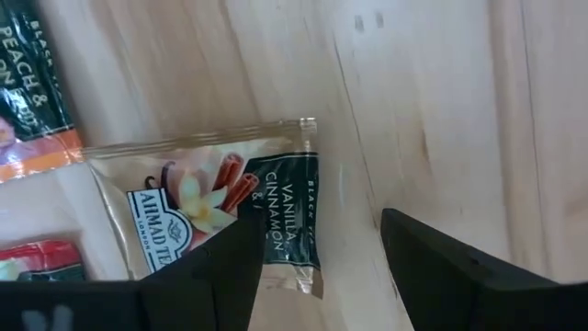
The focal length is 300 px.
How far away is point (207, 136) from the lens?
0.343 ft

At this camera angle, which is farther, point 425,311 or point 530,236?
point 530,236

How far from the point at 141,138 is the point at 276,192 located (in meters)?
0.052

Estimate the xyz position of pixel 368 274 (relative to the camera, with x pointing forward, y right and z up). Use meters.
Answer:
(0.118, 0.029, -0.043)

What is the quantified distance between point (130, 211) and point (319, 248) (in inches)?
2.86

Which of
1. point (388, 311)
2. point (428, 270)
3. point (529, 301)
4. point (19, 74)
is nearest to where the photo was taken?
point (529, 301)

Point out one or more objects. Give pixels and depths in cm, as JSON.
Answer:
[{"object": "pale vanilla cinnamon sachet", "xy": [220, 211], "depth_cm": 10.7}]

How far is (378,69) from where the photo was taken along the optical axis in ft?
0.320

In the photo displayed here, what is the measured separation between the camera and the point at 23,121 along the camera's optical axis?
0.100 metres

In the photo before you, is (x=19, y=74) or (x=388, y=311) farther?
(x=388, y=311)

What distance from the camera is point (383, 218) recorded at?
0.104 m

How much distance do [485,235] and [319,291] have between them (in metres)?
0.067

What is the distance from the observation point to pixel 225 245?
75 millimetres

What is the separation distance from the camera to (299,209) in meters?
0.107

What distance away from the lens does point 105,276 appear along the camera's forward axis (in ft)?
0.397

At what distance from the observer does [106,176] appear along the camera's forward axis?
11.0cm

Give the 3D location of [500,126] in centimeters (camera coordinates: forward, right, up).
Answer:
(10.1, 7.0, 1.4)

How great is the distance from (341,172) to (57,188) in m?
0.106
